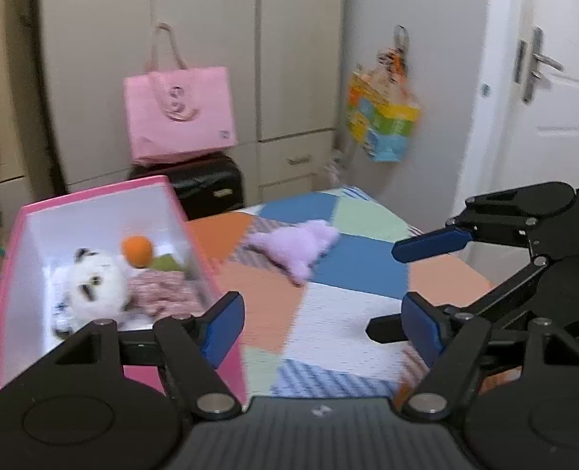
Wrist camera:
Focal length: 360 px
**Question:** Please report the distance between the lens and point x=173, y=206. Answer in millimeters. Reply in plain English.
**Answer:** Looking through the camera, point x=173, y=206 is about 406 millimeters away.

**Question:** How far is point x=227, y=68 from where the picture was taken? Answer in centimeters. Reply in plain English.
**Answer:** Along the camera's viewing axis, point x=227, y=68 is 109.7 centimeters out.

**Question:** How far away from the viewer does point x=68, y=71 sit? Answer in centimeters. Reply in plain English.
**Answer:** In camera coordinates, point x=68, y=71 has a depth of 84.3 centimeters.

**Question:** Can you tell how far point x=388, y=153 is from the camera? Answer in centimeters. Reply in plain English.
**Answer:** Point x=388, y=153 sits 107.4 centimeters from the camera.

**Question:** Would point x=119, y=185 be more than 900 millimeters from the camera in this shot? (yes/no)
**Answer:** No.

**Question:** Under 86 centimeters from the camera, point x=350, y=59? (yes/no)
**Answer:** No.

